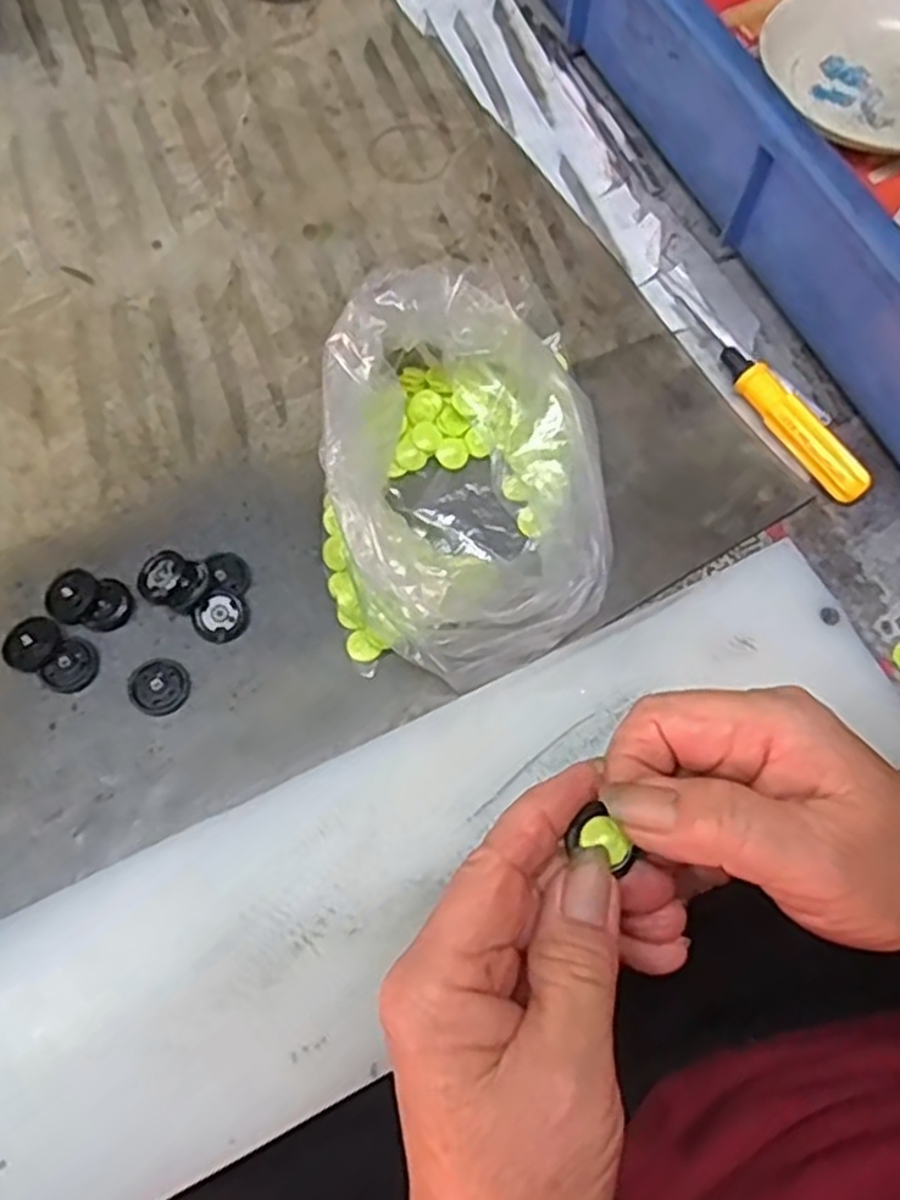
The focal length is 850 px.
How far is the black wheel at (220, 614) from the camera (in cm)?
31.2
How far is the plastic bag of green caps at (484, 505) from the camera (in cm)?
31.1
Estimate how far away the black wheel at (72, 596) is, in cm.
31.1
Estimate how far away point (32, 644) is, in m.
0.30
